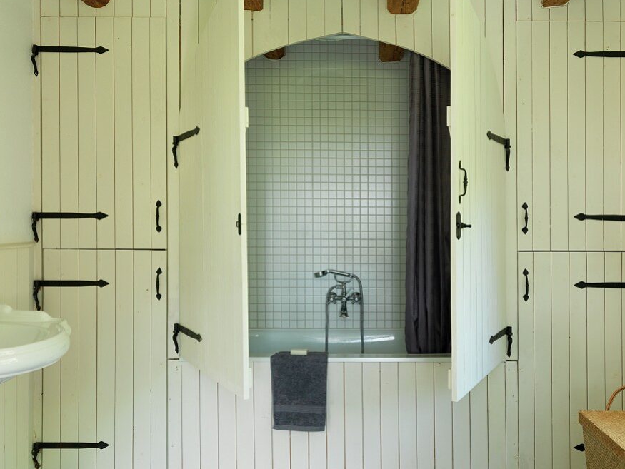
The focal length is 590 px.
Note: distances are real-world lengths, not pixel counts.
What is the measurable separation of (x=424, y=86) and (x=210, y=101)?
1207mm

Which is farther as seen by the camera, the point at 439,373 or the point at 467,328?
the point at 439,373

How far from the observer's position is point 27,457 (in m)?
2.77

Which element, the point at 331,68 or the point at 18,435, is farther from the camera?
the point at 331,68

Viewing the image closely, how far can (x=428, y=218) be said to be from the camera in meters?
3.05

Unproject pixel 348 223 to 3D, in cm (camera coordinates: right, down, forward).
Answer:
(24, -7, 380)

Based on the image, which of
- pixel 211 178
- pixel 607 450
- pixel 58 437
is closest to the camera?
pixel 607 450

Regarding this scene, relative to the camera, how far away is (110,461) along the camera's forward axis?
2.84m

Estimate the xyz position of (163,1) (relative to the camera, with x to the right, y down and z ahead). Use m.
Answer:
(-0.71, -1.11, 2.81)

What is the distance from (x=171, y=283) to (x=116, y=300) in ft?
0.90

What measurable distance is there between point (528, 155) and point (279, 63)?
1.71 meters

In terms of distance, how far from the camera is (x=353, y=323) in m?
3.77

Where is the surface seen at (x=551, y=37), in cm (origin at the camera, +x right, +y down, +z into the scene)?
(113, -93, 275)

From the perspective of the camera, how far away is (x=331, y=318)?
3.79 m

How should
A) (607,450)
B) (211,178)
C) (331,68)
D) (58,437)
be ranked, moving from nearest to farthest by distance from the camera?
(607,450) → (211,178) → (58,437) → (331,68)

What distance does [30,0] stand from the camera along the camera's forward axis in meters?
2.80

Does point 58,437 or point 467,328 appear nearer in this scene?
point 467,328

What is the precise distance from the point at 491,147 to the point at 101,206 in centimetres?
181

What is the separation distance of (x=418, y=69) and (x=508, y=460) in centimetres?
198

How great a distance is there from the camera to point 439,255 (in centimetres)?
305

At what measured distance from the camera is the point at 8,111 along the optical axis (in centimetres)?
263

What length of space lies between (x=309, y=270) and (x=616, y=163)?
6.23 ft

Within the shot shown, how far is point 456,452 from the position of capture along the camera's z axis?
2.78 meters
